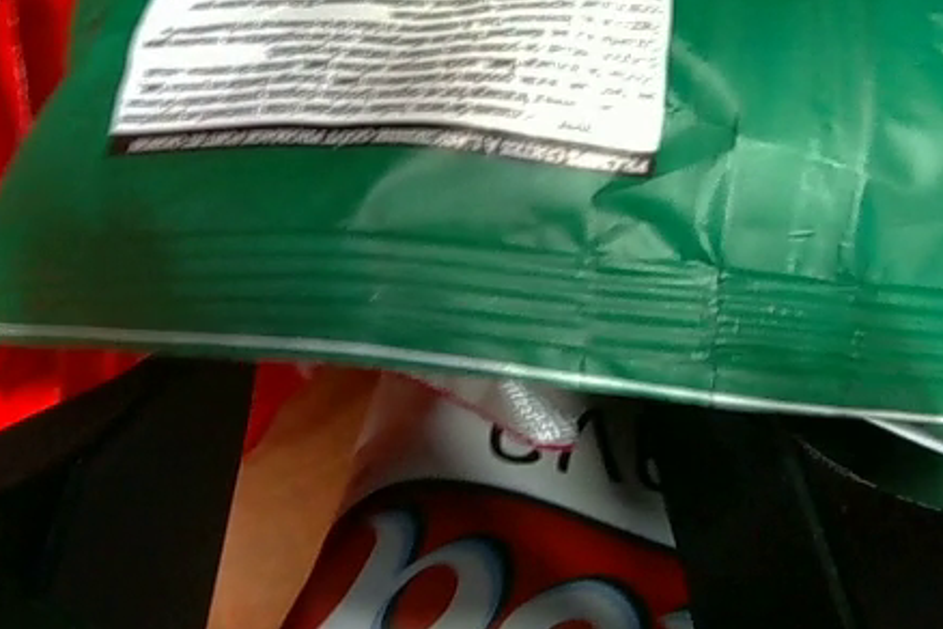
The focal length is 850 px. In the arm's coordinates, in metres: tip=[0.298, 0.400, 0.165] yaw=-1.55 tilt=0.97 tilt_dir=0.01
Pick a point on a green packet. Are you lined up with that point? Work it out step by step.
Green packet: pixel (606, 177)
Spot straight below the gripper: (442, 313)
Gap right in the image ≈ 0.015 m
Gap up in the image ≈ 0.015 m
Image right, in the arm's axes = (cos(yaw), sin(yaw)) = (cos(-1.55), sin(-1.55)) = (0.021, -1.000)
Image up, in the arm's axes = (-sin(yaw), cos(yaw)) = (1.000, 0.021)
Move = gap right · image right + gap up · image up = 0.015 · (0.021, -1.000) + 0.015 · (1.000, 0.021) = (0.015, -0.015) m
New position = tip + move = (0.298, 0.400) + (0.015, -0.015) = (0.313, 0.385) m
Length of the move = √(0.015² + (-0.015)²) = 0.021 m
Lined up (within 0.02 m)? 0.021 ≥ 0.02, so no
